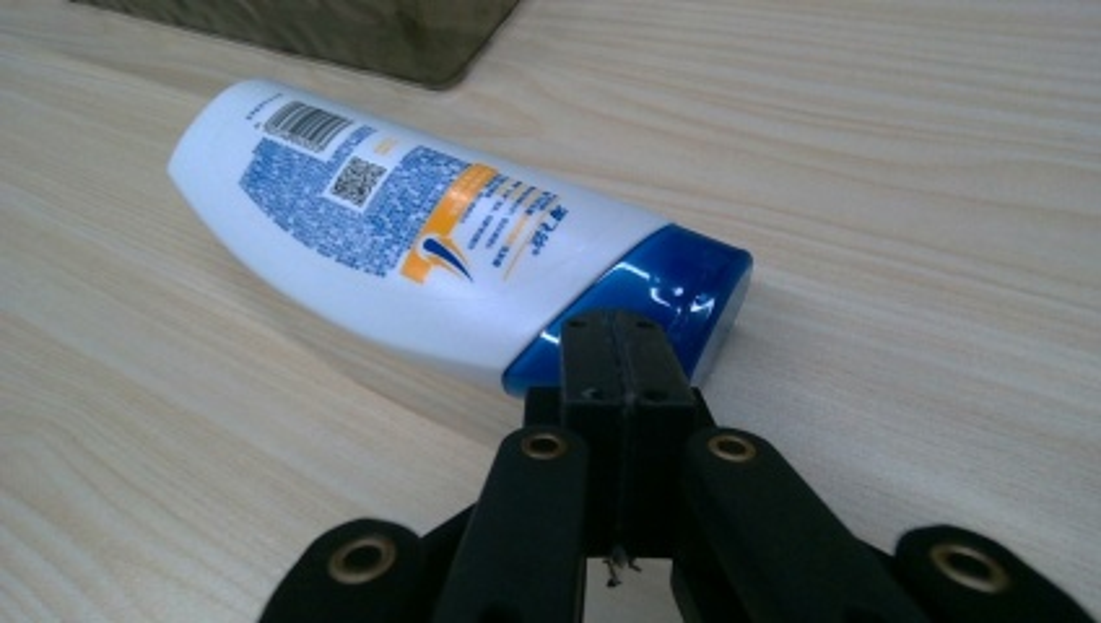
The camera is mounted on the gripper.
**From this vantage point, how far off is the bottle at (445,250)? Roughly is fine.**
13 centimetres

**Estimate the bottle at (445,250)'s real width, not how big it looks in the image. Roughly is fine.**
5 centimetres

